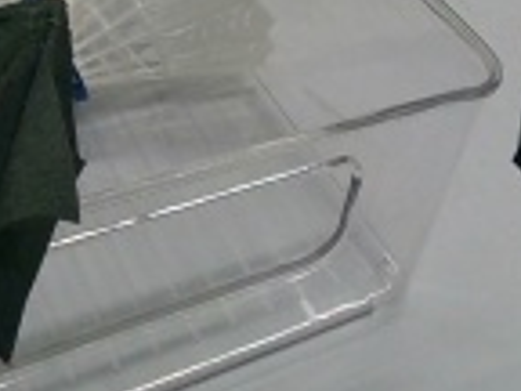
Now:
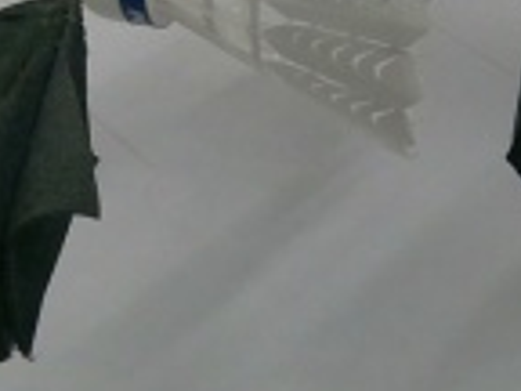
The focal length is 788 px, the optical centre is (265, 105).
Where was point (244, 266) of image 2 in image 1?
out of view
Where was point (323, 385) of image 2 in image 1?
out of view
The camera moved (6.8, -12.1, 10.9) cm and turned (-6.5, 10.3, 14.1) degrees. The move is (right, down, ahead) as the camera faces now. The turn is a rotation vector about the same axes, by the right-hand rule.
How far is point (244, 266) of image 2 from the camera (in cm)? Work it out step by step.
Same point in image 1: out of view, so can't triangulate
Estimated depth: about 21.4 cm
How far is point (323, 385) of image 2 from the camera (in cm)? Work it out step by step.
Same point in image 1: out of view, so can't triangulate
Estimated depth: about 19.2 cm
